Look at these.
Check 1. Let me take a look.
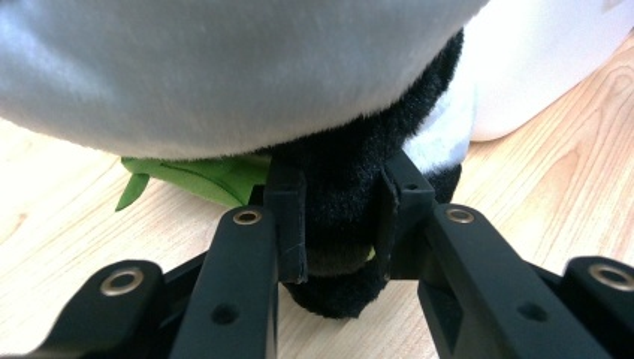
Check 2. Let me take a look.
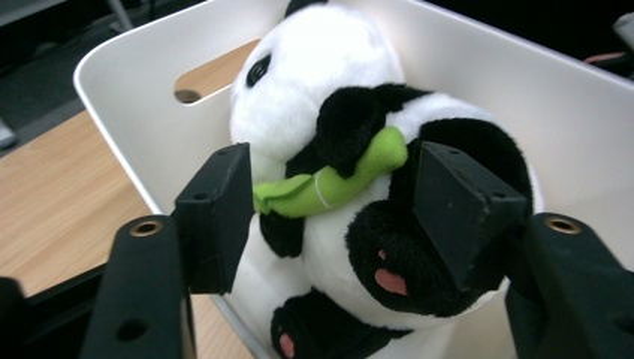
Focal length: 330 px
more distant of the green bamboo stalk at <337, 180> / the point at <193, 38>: The point at <193, 38>
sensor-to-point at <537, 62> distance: 6.1 inches
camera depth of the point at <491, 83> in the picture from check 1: 6.7 inches
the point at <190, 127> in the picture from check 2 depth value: 10.0 inches
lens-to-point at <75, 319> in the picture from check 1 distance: 2.0 inches
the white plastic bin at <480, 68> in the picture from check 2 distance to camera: 6.9 inches
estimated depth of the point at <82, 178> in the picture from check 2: 12.6 inches
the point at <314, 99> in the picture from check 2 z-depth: 7.3 inches
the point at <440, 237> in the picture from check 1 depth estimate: 2.9 inches
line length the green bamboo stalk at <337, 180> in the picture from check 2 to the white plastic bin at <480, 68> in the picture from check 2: 4.0 inches
